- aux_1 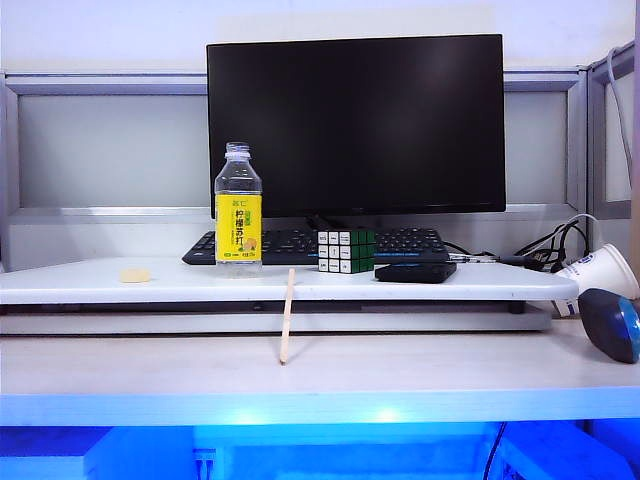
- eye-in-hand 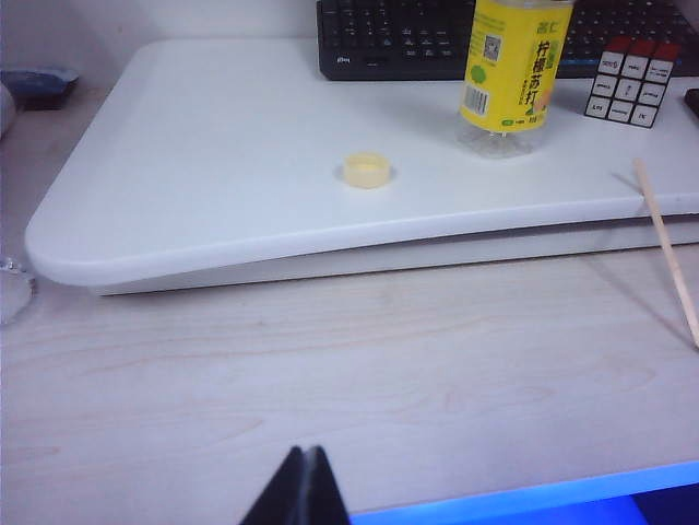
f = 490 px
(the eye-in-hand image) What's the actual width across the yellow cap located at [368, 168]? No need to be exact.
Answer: Approximately 0.03 m
